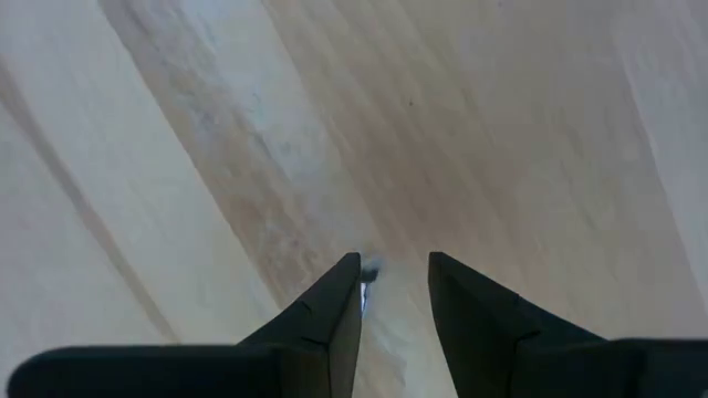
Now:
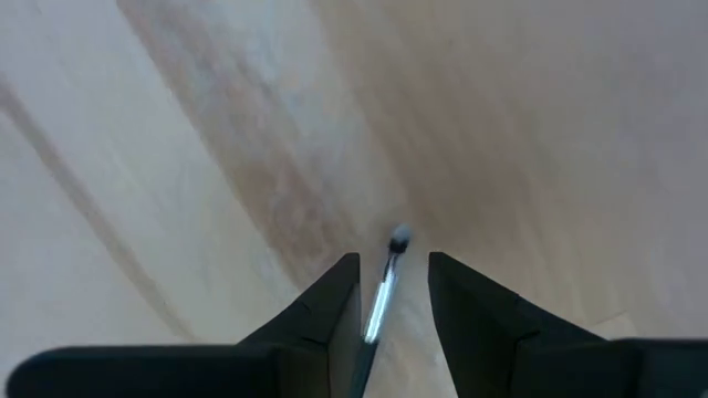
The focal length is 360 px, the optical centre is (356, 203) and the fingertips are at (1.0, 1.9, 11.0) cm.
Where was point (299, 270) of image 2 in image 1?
[283, 293]
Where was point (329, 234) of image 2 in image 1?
[309, 263]
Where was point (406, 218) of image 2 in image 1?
[377, 245]
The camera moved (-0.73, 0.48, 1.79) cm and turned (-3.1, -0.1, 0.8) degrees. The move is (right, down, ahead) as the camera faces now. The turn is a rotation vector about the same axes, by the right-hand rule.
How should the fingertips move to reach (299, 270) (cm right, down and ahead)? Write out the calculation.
In image 1: (283, 293)
Lens distortion: small
With the camera's turn undone = (283, 293) rotated by (3.1, 0.1, -0.8) degrees = (286, 274)
Shift in x = 286 - 299 = -13 px
Pixels from centre = 286 - 356 = -70 px
Depth = (focal length × move right - pixels from centre × move ahead) / shift = (360 × (-0.73) - (-70) × 1.79) / (-13) = (-262.8 - (-125.3)) / (-13) = -137.5 / (-13) = 10.6 cm
Right of the camera = (x - centre x) × depth / focal length = (299 - 356) × 10.6 / 360 = -1.7 cm
Down from the camera = (y - centre y) × depth / focal length = (270 - 203) × 10.6 / 360 = 2.0 cm
From the fingertips = (right, down, depth) - fingertips = (-1.7, 2.0, 10.6) - (1.0, 1.9, 11.0) = (-2.7, 0.1, -0.4) cm
Between the fingers? maybe
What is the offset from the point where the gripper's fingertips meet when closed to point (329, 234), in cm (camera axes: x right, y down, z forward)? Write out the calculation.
In image 1: (309, 263)
Lens distortion: small
With the camera's turn undone = (309, 263) rotated by (3.1, 0.1, -0.8) degrees = (311, 244)
Shift in x = 311 - 329 = -18 px
Pixels from centre = 311 - 356 = -45 px
Depth = (focal length × move right - pixels from centre × move ahead) / shift = (360 × (-0.73) - (-45) × 1.79) / (-18) = (-262.8 - (-80.55)) / (-18) = -182.25 / (-18) = 10.1 cm
Right of the camera = (x - centre x) × depth / focal length = (329 - 356) × 10.1 / 360 = -0.8 cm
Down from the camera = (y - centre y) × depth / focal length = (234 - 203) × 10.1 / 360 = 0.9 cm
From the fingertips = (right, down, depth) - fingertips = (-0.8, 0.9, 10.1) - (1.0, 1.9, 11.0) = (-1.8, -1.0, -0.9) cm
Between the fingers? maybe
